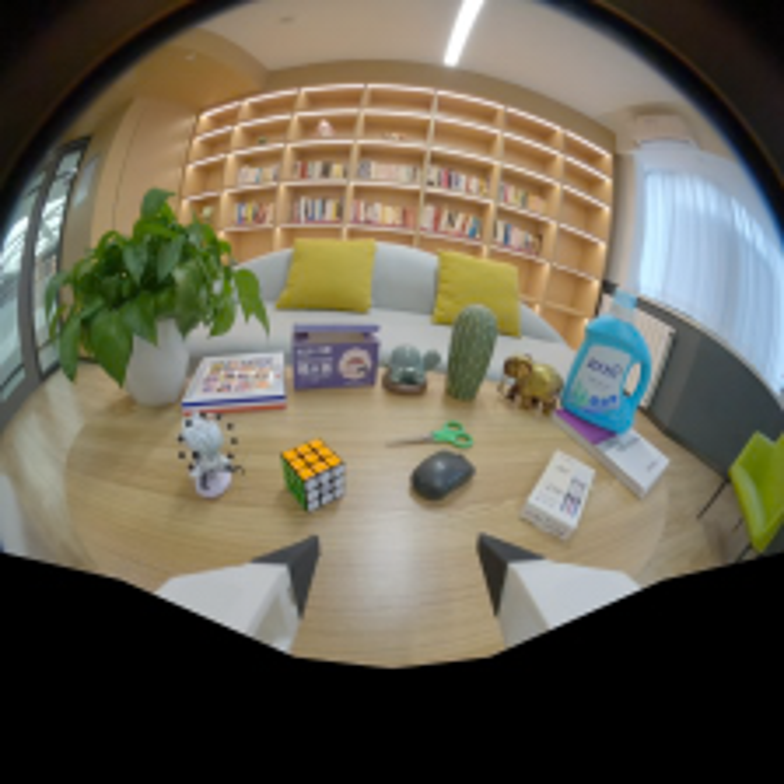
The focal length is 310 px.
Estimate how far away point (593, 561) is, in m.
0.266
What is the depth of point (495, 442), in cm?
47.3
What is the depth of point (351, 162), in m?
1.830
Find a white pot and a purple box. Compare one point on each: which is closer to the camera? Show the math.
White pot: at (155, 372), depth ≈ 39.2 cm
Purple box: at (323, 355), depth ≈ 53.3 cm
Comparison: 39.2 < 53.3
Answer: white pot
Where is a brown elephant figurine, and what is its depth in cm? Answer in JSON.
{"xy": [533, 386], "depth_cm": 55.2}
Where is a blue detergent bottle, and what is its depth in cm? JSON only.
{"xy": [610, 348], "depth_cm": 45.7}
